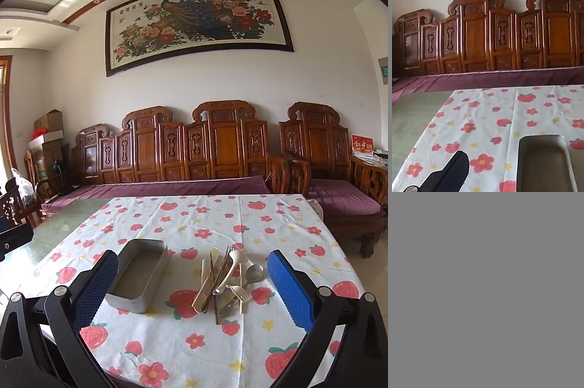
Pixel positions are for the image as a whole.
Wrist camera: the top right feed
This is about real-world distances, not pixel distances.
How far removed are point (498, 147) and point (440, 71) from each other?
1.319 m

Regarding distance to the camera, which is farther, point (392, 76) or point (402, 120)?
point (392, 76)

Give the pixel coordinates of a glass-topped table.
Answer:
(393, 135)

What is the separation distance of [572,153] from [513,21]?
125.5cm

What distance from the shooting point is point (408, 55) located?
1.784 m

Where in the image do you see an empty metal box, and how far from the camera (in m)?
(546, 175), 0.403 m

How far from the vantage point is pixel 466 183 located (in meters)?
0.432

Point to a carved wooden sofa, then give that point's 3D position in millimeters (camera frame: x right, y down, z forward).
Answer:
(513, 45), at (200, -414, 1474)

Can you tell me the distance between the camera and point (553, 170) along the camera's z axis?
41.4 cm

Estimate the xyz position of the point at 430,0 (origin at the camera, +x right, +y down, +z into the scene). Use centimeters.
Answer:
(-63.0, -90.5, 158.8)

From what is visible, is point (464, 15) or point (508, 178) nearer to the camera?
point (508, 178)

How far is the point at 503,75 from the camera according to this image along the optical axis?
1.386 m

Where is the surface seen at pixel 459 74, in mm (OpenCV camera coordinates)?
(-251, -180, 1581)

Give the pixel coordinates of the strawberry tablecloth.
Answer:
(558, 105)

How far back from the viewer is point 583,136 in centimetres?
50.1

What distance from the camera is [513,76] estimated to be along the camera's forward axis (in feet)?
4.461

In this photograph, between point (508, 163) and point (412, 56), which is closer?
point (508, 163)

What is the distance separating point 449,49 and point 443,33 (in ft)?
0.553

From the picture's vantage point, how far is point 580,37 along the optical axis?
4.293 feet

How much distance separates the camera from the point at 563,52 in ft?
4.517

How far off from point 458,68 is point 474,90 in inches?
30.06
